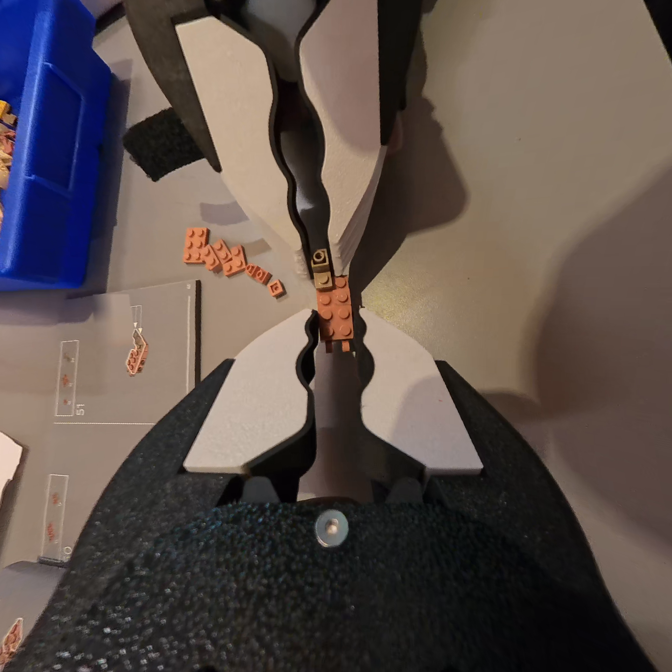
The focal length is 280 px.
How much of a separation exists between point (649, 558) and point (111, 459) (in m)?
0.285

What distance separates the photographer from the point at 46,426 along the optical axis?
20.9cm

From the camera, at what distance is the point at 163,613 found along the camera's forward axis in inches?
1.57

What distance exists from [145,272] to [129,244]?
2.9cm

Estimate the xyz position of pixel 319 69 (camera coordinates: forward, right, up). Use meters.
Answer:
(0.095, -0.006, 0.090)

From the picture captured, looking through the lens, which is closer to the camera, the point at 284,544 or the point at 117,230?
the point at 284,544

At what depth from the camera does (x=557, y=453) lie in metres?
0.126

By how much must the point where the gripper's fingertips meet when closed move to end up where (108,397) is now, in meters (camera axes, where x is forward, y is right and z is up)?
(0.052, -0.157, -0.053)

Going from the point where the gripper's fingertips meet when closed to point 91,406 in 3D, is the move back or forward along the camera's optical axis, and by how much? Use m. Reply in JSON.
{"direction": "forward", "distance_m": 0.055}

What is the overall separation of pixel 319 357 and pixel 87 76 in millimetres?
263

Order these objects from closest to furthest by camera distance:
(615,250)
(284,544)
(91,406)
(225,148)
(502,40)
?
(284,544) < (225,148) < (615,250) < (502,40) < (91,406)

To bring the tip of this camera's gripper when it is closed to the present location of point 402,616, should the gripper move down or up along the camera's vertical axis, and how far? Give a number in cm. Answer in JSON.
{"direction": "down", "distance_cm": 5.0}

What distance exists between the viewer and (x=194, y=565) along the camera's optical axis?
4.5 centimetres

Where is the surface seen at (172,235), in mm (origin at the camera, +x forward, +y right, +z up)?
(199, -116, 71)

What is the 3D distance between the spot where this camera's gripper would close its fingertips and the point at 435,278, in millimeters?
57

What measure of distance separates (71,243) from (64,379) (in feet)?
0.328

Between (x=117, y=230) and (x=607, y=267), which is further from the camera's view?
(x=117, y=230)

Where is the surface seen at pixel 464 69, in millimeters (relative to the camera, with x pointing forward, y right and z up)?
(156, 71, 147)

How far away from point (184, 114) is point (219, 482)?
121 mm

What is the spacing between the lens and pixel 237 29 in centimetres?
9.0

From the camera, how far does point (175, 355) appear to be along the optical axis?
184 millimetres

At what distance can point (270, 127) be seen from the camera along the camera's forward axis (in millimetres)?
102

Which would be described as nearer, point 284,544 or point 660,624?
point 284,544

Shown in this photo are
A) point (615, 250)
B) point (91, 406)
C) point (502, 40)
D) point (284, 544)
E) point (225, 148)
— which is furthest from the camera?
point (91, 406)

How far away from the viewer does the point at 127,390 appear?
191 millimetres

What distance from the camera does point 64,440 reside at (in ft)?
0.660

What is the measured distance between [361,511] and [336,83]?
0.417 feet
